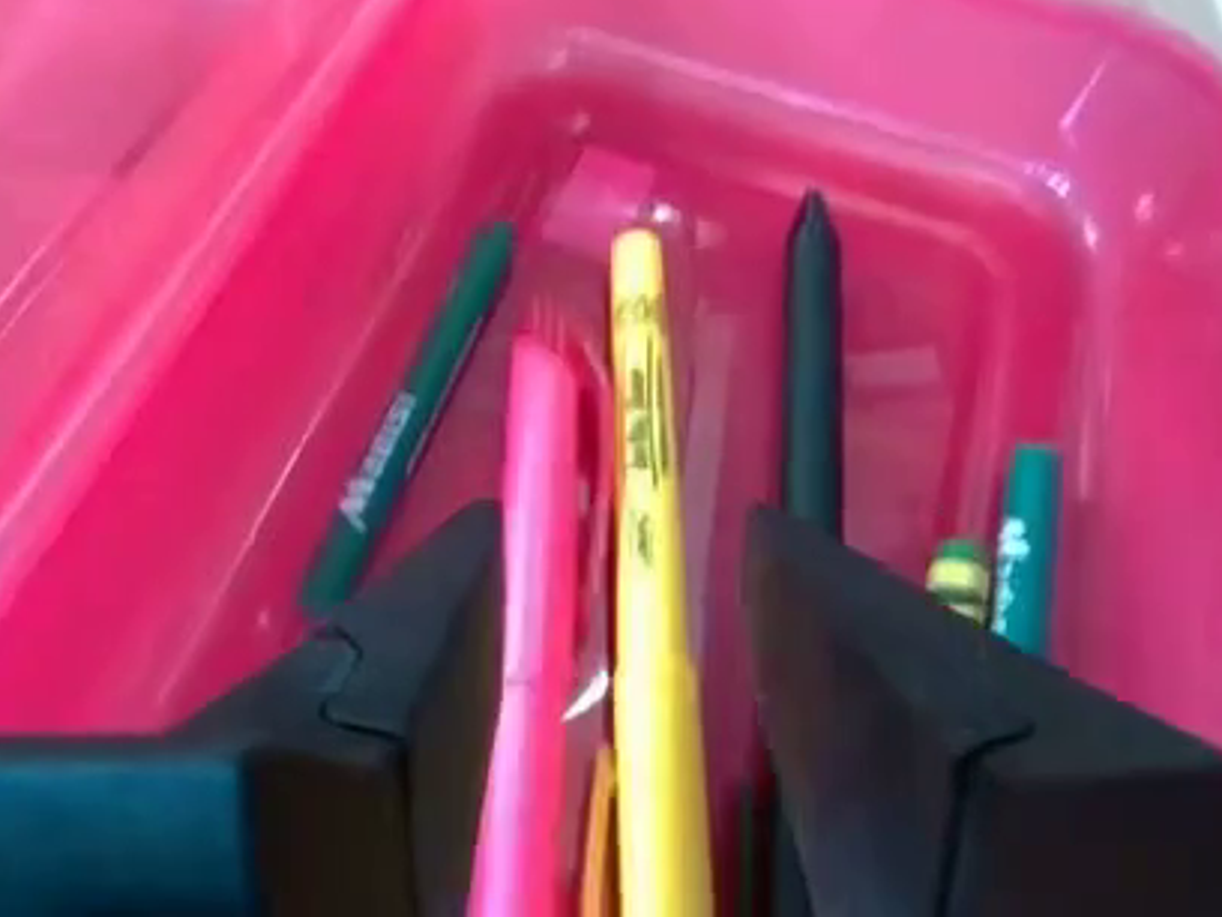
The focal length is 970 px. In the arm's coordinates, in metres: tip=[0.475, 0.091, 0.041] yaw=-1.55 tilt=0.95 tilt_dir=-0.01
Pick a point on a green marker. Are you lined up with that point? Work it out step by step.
Green marker: at (393, 439)
Where the gripper would land, going straight down: (614, 639)
Offset right in the image ≈ -0.033 m
Offset up in the image ≈ 0.031 m
Image right, in the arm's axes = (cos(yaw), sin(yaw)) = (cos(-1.55), sin(-1.55)) = (0.021, -1.000)
Image up, in the arm's axes = (-sin(yaw), cos(yaw)) = (1.000, 0.021)
Move = offset right × image right + offset up × image up = -0.033 × (0.021, -1.000) + 0.031 × (1.000, 0.021) = (0.030, 0.034) m
Goal = tip + move = (0.475, 0.091) + (0.030, 0.034) = (0.505, 0.125) m
Distance to move = √(0.030² + 0.034²) = 0.045 m
Lined up (within 0.02 m)? 0.045 ≥ 0.02, so no
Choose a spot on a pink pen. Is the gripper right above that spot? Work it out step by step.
Pink pen: at (537, 483)
Where the gripper would land, going straight down: (614, 639)
Offset right in the image ≈ -0.012 m
Offset up in the image ≈ 0.022 m
Image right, in the arm's axes = (cos(yaw), sin(yaw)) = (cos(-1.55), sin(-1.55)) = (0.021, -1.000)
Image up, in the arm's axes = (-sin(yaw), cos(yaw)) = (1.000, 0.021)
Move = offset right × image right + offset up × image up = -0.012 × (0.021, -1.000) + 0.022 × (1.000, 0.021) = (0.022, 0.012) m
Goal = tip + move = (0.475, 0.091) + (0.022, 0.012) = (0.497, 0.103) m
Distance to move = √(0.022² + 0.012²) = 0.025 m
Lined up (within 0.02 m)? 0.025 ≥ 0.02, so no
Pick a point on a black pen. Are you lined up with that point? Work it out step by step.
Black pen: at (807, 364)
Where the gripper would land, going straight down: (614, 639)
Offset right in the image ≈ 0.032 m
Offset up in the image ≈ 0.044 m
Image right, in the arm's axes = (cos(yaw), sin(yaw)) = (cos(-1.55), sin(-1.55)) = (0.021, -1.000)
Image up, in the arm's axes = (-sin(yaw), cos(yaw)) = (1.000, 0.021)
Move = offset right × image right + offset up × image up = 0.032 × (0.021, -1.000) + 0.044 × (1.000, 0.021) = (0.045, -0.031) m
Goal = tip + move = (0.475, 0.091) + (0.045, -0.031) = (0.520, 0.060) m
Distance to move = √(0.045² + (-0.031)²) = 0.055 m
Lined up (within 0.02 m)? 0.055 ≥ 0.02, so no
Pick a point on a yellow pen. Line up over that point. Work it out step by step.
Yellow pen: at (636, 409)
Where the gripper would land, going straight down: (614, 639)
Offset right in the image ≈ 0.004 m
Offset up in the image ≈ 0.036 m
Image right, in the arm's axes = (cos(yaw), sin(yaw)) = (cos(-1.55), sin(-1.55)) = (0.021, -1.000)
Image up, in the arm's axes = (-sin(yaw), cos(yaw)) = (1.000, 0.021)
Move = offset right × image right + offset up × image up = 0.004 × (0.021, -1.000) + 0.036 × (1.000, 0.021) = (0.036, -0.003) m
Goal = tip + move = (0.475, 0.091) + (0.036, -0.003) = (0.511, 0.088) m
Distance to move = √(0.036² + (-0.003)²) = 0.036 m
Already lined up (within 0.02 m)? 0.036 ≥ 0.02, so no
